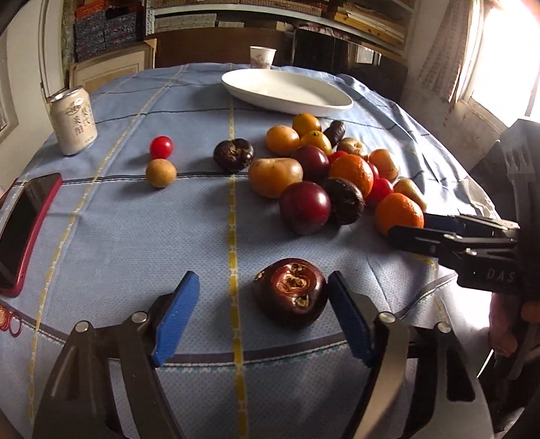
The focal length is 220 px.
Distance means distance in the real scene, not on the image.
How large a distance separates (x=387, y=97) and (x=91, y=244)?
188.1 cm

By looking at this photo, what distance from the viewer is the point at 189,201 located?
0.572 feet

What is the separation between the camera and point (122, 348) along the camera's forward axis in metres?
0.049

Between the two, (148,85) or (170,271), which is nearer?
(170,271)

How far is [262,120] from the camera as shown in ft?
0.972

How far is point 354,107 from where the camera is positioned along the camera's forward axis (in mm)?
442

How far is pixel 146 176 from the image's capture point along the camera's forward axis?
0.168m

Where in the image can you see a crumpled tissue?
(476, 196)

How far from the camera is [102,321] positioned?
0.094 metres

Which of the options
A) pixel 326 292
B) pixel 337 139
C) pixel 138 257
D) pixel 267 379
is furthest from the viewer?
pixel 337 139

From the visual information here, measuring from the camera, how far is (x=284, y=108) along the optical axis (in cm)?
29.0

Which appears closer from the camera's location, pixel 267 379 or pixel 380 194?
pixel 267 379

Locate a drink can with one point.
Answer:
(74, 121)

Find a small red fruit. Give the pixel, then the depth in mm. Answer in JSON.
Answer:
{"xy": [161, 147], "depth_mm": 195}

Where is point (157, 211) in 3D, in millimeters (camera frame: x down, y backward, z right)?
(-7, -163, -94)

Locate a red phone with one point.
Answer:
(18, 230)

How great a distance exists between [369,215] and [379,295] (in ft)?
0.283

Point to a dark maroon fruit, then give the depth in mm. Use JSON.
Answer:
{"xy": [291, 296], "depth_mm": 103}

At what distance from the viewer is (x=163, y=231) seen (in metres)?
0.150

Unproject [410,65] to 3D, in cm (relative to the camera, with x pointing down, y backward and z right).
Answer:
(-124.8, -112.3, 115.6)

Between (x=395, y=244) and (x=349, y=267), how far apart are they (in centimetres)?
4.0

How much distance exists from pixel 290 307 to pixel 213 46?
146.4 centimetres
